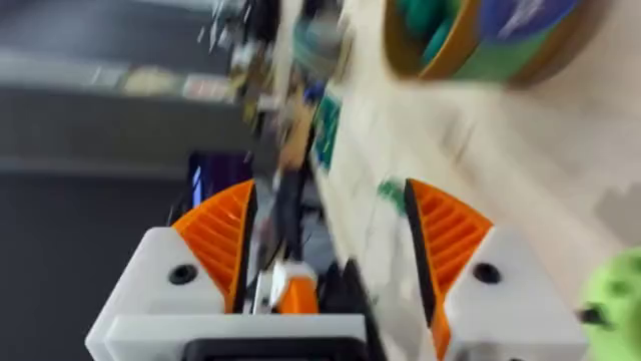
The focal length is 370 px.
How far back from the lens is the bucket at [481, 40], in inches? About 9.3 inches
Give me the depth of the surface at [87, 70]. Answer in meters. About 3.200 meters
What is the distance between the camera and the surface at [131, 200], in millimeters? About 2781 millimeters
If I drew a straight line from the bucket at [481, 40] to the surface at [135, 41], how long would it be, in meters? About 4.173 meters
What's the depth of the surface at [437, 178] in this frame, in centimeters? About 41.5 centimeters
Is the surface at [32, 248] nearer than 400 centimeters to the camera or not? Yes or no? Yes
